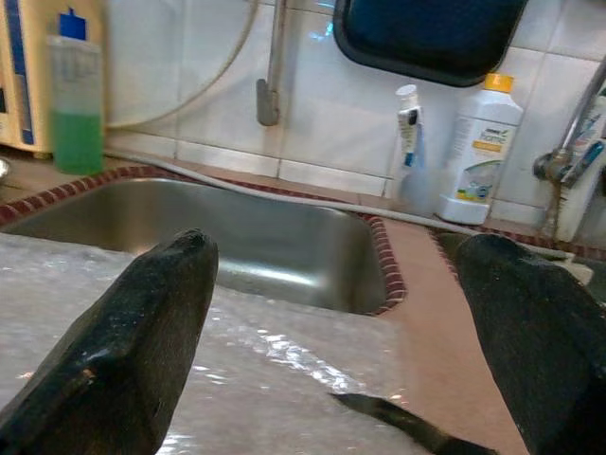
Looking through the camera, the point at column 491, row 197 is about 26 inches away.
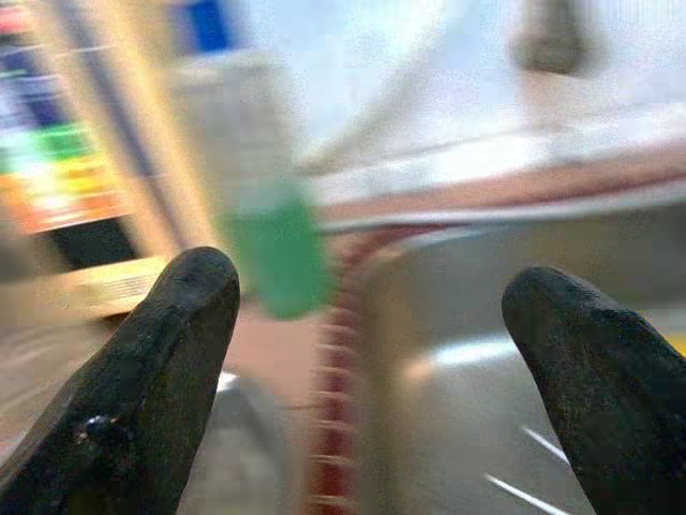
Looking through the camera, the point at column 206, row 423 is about 3 inches away.
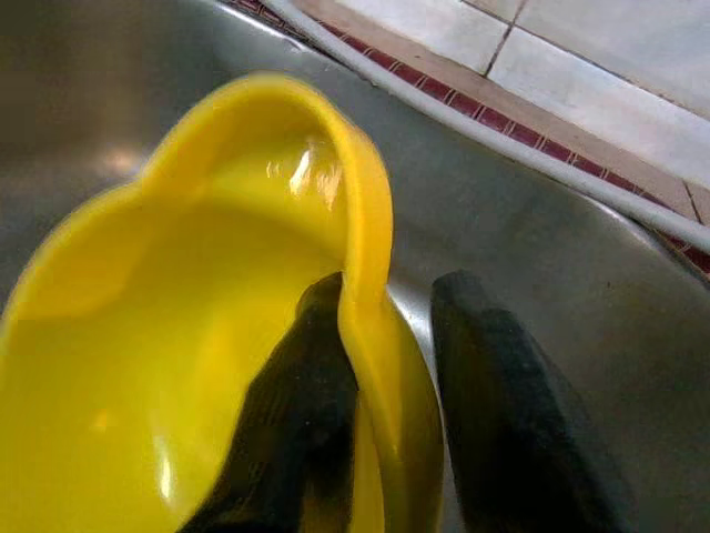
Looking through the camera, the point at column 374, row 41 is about 11 inches away.
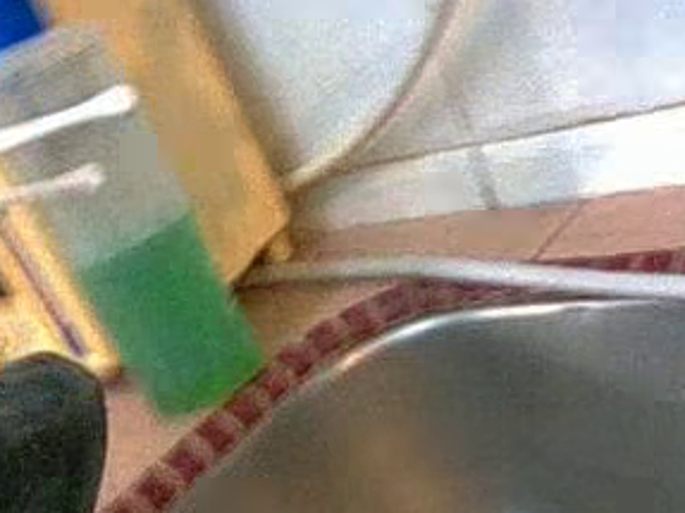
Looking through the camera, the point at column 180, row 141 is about 19 inches away.
